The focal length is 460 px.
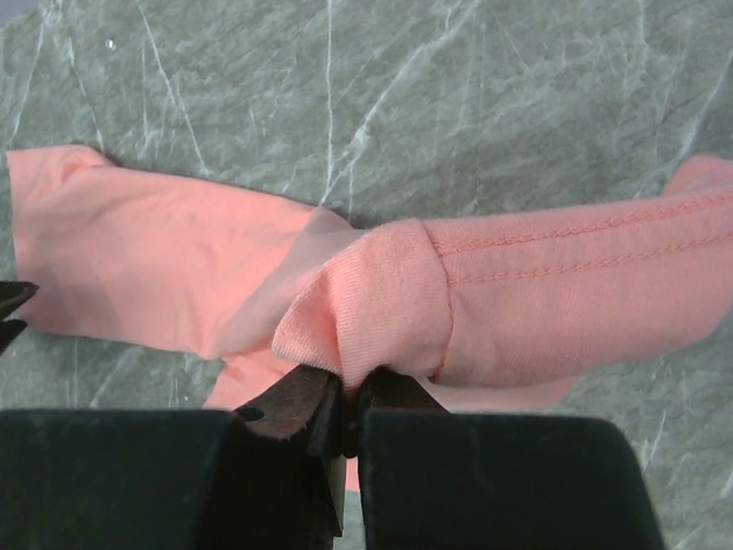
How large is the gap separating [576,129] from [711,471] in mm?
232

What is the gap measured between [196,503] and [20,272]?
1.916ft

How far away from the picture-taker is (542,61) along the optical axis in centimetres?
31.2

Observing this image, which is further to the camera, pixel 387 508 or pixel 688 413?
pixel 688 413

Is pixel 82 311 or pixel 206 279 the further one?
pixel 82 311

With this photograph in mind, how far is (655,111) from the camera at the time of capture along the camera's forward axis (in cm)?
28.7

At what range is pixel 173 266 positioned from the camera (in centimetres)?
41.8

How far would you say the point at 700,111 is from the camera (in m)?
0.28

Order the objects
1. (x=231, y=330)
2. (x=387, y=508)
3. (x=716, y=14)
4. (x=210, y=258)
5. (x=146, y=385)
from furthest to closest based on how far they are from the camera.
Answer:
(x=146, y=385)
(x=210, y=258)
(x=231, y=330)
(x=716, y=14)
(x=387, y=508)

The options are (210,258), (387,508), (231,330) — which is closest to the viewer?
(387,508)

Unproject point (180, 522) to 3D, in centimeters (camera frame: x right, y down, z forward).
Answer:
(-1.2, 1.6, 3.0)

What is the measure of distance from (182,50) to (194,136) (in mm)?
84

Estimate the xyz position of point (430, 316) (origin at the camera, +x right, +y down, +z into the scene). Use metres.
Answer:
(0.016, 0.010, 0.113)

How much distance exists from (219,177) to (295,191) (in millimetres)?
79

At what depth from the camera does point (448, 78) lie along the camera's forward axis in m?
0.34

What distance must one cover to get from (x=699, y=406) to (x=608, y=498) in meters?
0.32

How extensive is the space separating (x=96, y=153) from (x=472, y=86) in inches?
14.56

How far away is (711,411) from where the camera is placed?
0.28 metres

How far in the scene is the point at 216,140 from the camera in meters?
0.41

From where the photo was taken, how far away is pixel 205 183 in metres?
0.41

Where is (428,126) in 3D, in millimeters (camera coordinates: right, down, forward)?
(46, -111, 341)

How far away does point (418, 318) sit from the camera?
0.11 m

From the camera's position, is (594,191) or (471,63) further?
(471,63)
